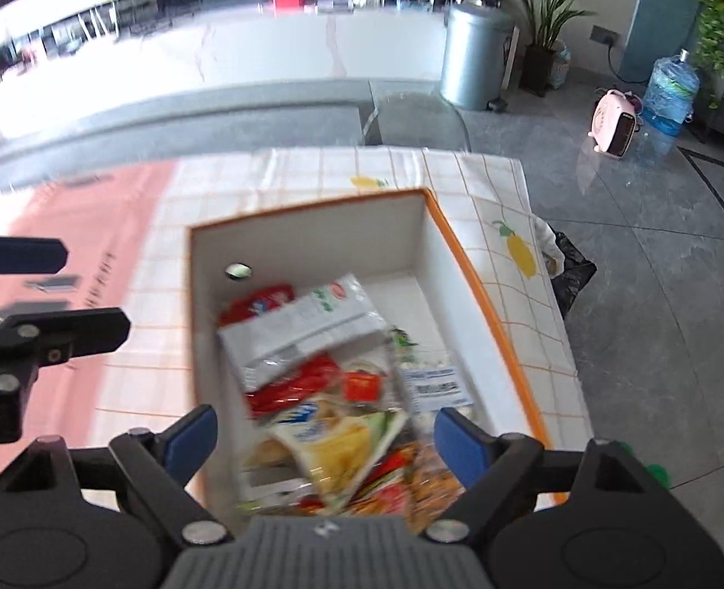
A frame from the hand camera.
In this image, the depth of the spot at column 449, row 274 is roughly 349 mm.
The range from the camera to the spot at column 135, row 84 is 1430 mm.
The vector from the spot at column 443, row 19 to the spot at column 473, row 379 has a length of 1546 mm.
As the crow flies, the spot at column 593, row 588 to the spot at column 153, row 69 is 1902 mm.
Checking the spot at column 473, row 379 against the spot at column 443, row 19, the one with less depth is the spot at column 473, row 379.
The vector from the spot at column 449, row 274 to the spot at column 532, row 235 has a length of 253 mm.
